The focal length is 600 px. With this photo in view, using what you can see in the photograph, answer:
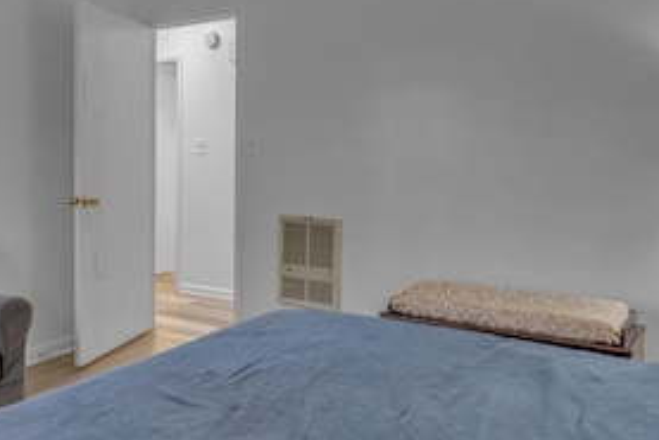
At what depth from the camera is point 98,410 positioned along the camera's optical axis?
4.14 ft

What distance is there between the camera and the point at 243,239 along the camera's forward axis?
3723mm

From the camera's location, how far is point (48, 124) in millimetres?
3581

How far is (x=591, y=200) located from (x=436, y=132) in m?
0.80

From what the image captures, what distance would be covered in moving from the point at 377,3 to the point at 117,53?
167cm

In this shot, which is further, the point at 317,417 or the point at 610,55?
the point at 610,55

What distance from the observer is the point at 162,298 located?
17.2 ft

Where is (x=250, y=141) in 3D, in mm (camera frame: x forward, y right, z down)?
(3661, -493, -501)

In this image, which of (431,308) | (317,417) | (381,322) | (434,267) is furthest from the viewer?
(434,267)

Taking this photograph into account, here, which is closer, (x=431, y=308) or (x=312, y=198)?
(x=431, y=308)

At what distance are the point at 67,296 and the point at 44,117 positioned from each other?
1.12m

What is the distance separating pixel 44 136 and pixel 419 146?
2256mm

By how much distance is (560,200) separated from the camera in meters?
2.89

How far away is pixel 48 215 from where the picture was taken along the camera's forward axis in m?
3.63

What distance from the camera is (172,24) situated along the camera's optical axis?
155 inches

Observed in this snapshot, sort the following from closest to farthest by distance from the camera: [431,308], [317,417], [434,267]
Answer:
[317,417]
[431,308]
[434,267]

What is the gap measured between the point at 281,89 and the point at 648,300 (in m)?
2.16

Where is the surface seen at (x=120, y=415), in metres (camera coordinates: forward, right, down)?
(1.24, -0.42, 0.38)

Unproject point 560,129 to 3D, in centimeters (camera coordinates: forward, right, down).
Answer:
(286, 108, -44)

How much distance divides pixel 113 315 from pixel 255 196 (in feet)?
3.80

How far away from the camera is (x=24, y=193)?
3480 mm

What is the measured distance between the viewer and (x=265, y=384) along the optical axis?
1437 mm
